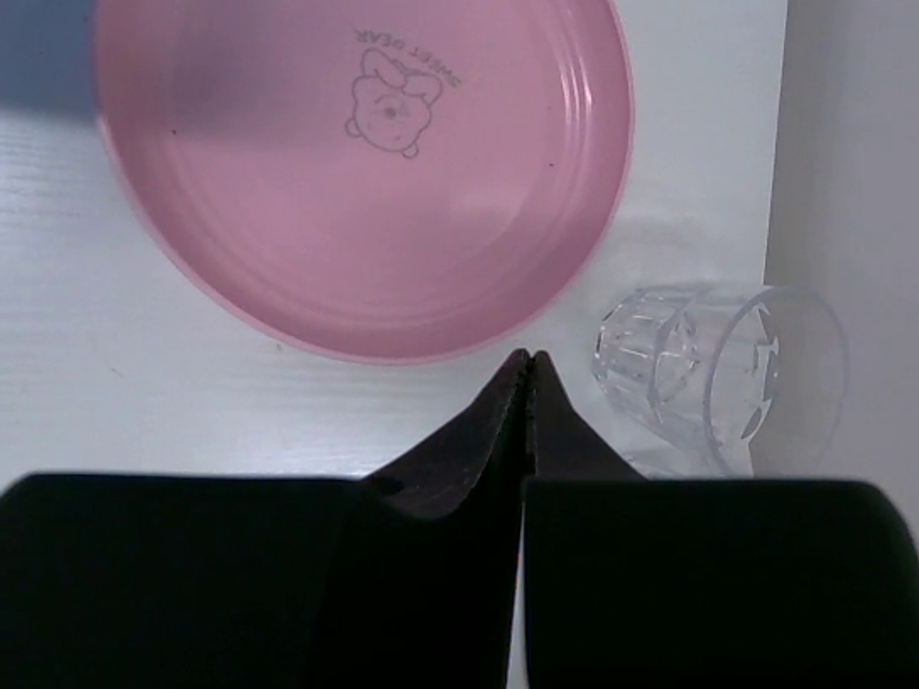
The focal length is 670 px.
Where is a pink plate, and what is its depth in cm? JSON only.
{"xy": [365, 78], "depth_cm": 25.5}
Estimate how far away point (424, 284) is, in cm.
27.3
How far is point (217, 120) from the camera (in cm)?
23.1
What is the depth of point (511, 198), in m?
0.291
